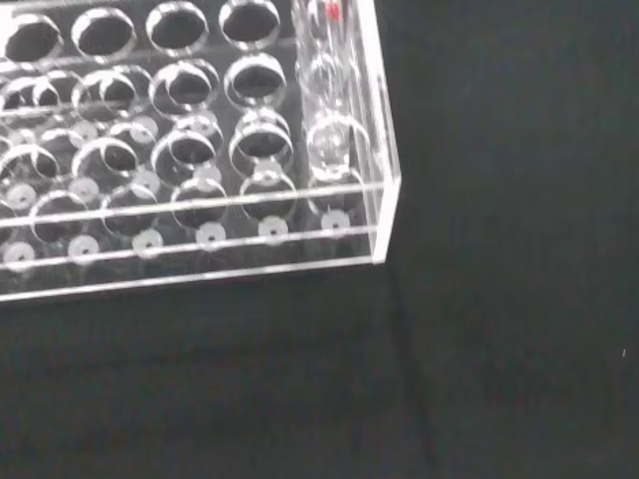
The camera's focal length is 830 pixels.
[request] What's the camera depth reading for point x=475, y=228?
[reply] 31.9 cm.
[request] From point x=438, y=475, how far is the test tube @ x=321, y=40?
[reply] 15.0 cm.
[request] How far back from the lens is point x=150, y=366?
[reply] 30.1 cm.
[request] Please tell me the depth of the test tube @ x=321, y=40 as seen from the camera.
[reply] 25.1 cm.
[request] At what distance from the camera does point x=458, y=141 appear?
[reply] 33.3 cm.
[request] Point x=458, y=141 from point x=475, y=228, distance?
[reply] 3.8 cm.
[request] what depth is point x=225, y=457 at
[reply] 28.9 cm.
